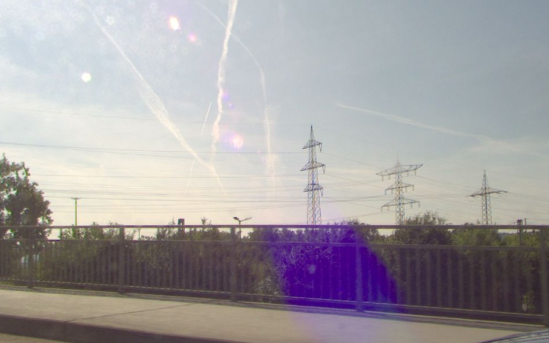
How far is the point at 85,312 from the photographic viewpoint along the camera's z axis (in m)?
8.11

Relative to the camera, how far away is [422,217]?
54012mm

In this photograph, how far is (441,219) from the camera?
52.6 m

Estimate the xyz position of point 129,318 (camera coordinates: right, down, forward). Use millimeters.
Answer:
(-1859, 1835, 7593)

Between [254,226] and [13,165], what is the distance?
224 ft

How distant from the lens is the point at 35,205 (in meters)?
68.5

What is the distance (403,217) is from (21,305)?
4780 centimetres

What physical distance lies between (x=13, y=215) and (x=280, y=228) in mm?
63889

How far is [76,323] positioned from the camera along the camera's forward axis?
23.2 feet

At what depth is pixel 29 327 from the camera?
7.45 meters

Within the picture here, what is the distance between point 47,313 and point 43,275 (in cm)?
419

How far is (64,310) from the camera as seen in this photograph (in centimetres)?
831

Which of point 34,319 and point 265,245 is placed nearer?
point 34,319

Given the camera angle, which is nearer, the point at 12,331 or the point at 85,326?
the point at 85,326

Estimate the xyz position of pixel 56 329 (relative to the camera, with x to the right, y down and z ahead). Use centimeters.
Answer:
(-265, 186, 719)

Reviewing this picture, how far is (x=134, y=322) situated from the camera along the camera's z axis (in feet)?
23.8

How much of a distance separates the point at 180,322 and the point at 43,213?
66.3m

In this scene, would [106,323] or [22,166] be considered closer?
[106,323]

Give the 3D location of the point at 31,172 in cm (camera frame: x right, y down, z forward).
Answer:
(-2870, 22, 7106)

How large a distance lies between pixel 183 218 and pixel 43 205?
3225 centimetres

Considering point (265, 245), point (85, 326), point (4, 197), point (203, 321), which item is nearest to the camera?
point (85, 326)

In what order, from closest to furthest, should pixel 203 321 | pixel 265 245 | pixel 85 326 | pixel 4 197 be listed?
pixel 85 326
pixel 203 321
pixel 265 245
pixel 4 197

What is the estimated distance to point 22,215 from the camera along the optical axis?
2671 inches
